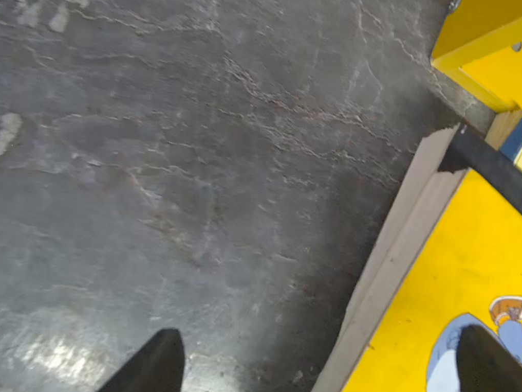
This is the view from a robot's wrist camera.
need to line the fingers up with the yellow book, which way, left or right? Answer in JSON. Answer: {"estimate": "right"}
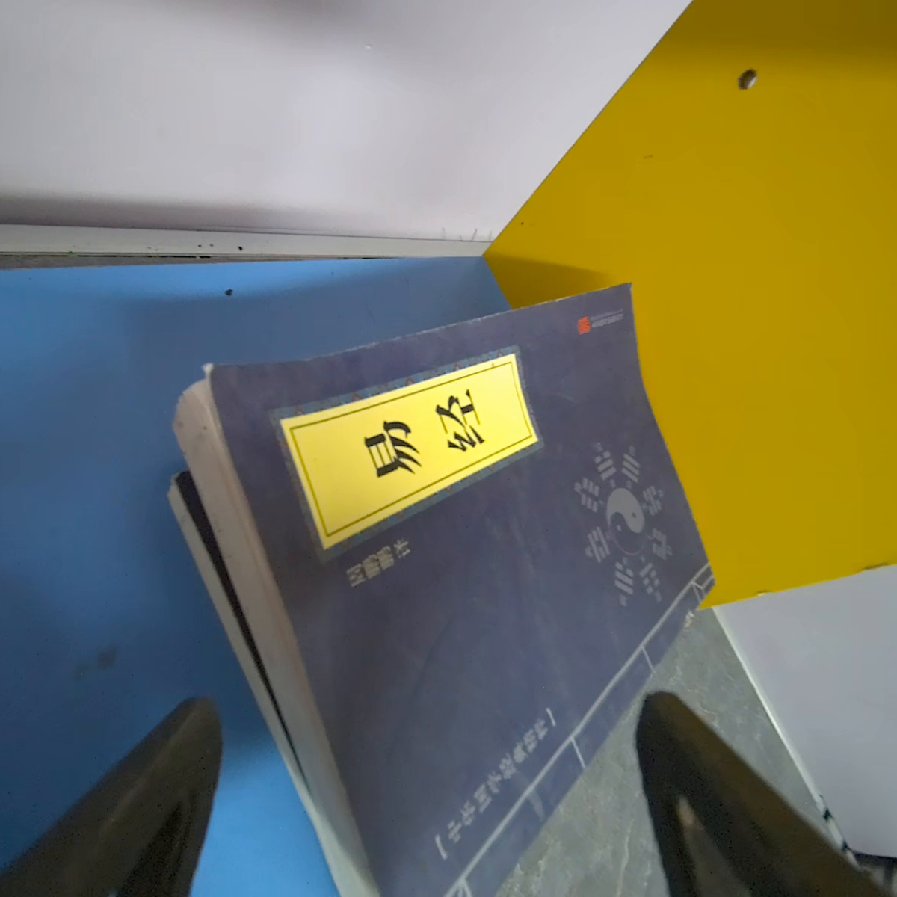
need to line the fingers up with the cover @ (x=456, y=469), which way, left or right? Answer in JSON. Answer: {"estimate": "right"}
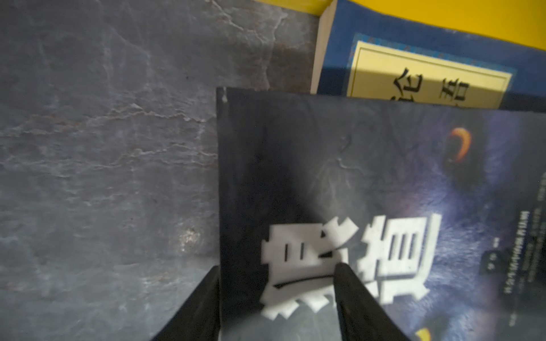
need to line the fingers up with the black book, which way, left or right? Answer in JSON. Answer: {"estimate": "right"}
